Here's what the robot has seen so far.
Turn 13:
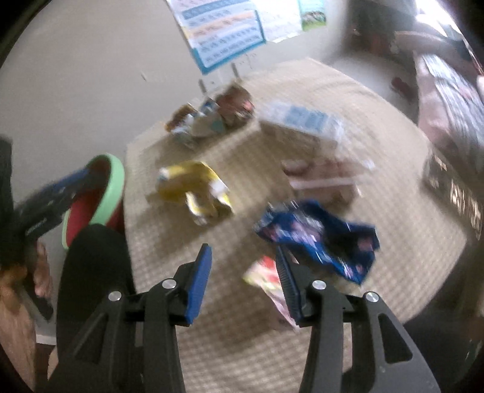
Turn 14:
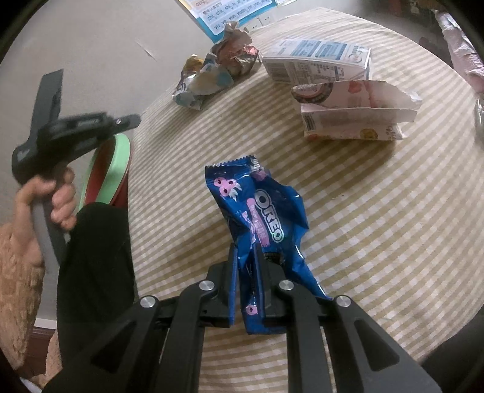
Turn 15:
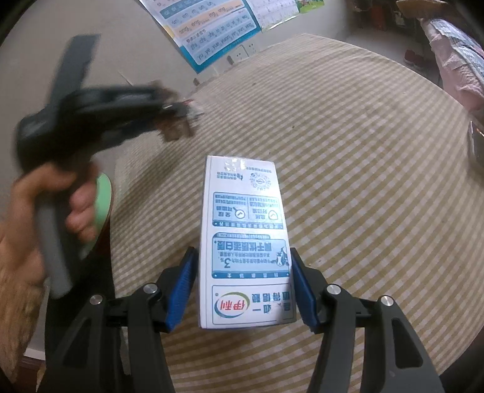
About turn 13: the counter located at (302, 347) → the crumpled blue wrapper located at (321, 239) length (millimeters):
116
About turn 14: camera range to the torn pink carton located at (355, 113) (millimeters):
105
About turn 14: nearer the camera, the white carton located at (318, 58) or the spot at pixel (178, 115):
white carton located at (318, 58)
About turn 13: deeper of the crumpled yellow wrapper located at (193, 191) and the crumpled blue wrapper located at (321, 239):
crumpled yellow wrapper
